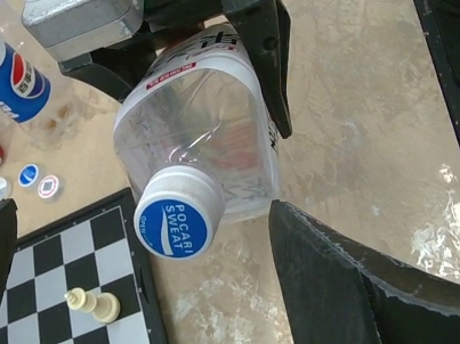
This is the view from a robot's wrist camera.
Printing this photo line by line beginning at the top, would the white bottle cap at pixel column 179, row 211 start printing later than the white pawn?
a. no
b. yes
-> a
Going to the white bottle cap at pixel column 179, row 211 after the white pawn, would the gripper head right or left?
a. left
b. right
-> b
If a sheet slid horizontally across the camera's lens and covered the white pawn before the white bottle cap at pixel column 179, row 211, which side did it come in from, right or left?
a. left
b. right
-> a
